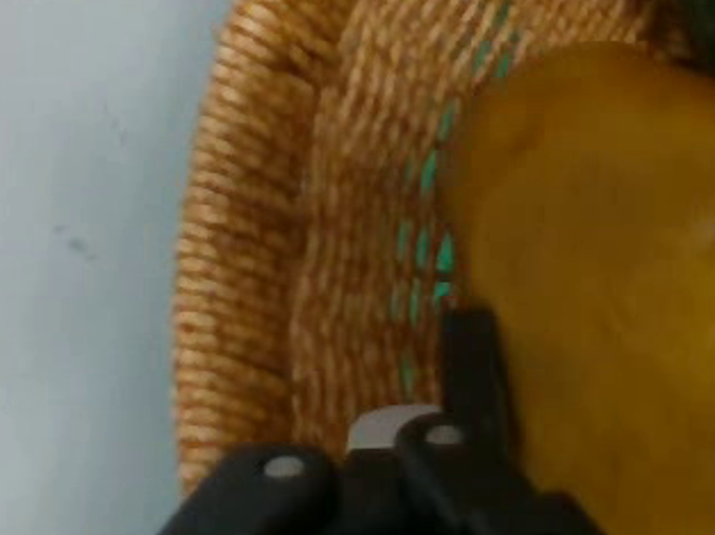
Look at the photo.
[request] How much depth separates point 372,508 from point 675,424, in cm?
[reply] Close to 3.4 cm.
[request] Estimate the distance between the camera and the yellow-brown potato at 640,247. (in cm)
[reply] It's roughly 18.3 cm from the lens.
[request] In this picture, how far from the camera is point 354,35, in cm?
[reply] Around 21.4 cm.
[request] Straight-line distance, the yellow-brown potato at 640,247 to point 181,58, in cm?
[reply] My estimate is 13.9 cm.
